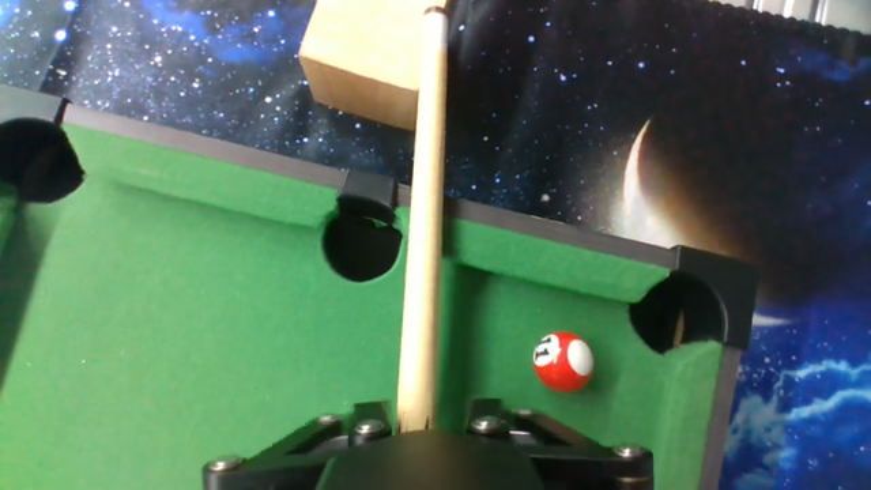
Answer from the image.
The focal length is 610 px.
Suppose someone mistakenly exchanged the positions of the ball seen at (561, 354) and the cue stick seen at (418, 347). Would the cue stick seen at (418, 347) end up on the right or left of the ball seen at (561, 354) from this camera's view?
right
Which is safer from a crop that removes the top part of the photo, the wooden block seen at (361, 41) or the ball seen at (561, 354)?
the ball
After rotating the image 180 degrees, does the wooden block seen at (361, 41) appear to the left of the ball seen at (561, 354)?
no
